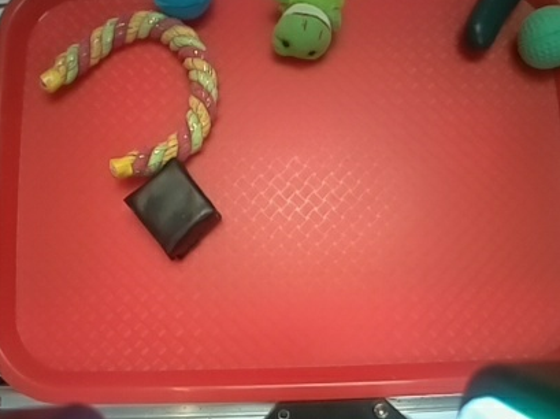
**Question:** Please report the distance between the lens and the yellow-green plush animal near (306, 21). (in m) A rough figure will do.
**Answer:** About 0.28 metres.

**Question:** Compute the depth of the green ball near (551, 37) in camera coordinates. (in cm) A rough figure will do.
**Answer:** About 28 centimetres.

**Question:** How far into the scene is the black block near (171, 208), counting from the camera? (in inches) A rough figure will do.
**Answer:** About 11 inches.

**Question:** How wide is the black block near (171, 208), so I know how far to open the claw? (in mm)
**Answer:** About 42 millimetres.

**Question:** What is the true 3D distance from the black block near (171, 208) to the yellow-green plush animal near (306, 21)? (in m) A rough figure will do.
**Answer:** About 0.15 metres.

